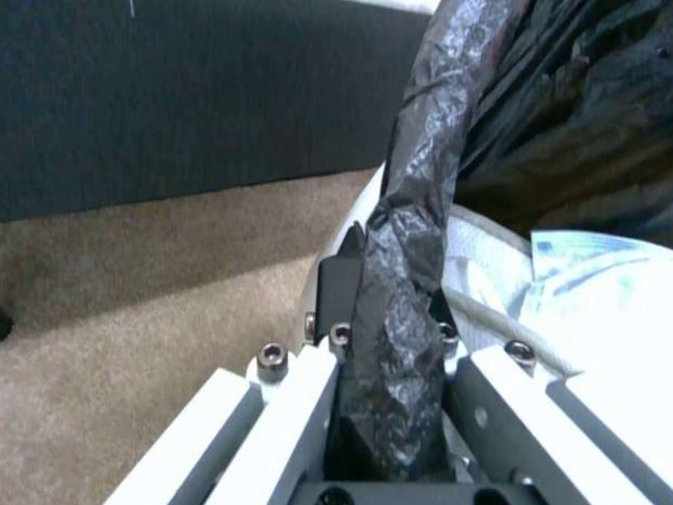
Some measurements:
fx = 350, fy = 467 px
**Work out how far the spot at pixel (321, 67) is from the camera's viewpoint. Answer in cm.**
26.6

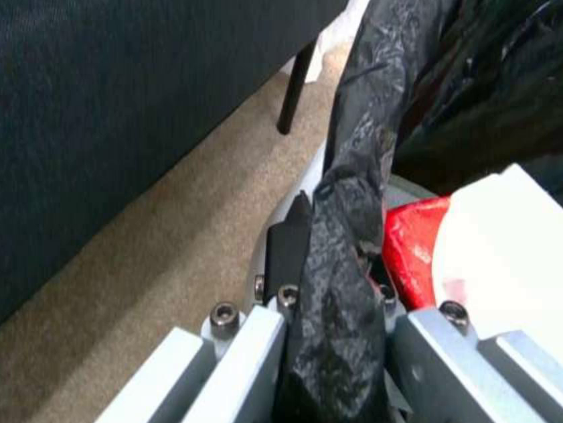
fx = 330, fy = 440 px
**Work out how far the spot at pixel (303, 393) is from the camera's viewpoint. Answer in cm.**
8.2

